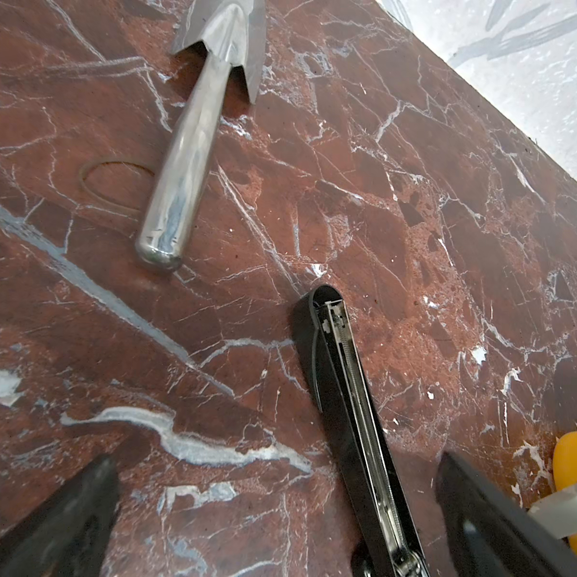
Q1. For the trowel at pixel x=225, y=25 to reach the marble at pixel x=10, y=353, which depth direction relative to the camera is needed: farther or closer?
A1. Closer

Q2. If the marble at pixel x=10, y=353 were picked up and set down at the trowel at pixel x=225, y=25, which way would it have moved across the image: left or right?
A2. Right

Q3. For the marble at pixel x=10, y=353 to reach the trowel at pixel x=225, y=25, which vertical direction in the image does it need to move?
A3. Up

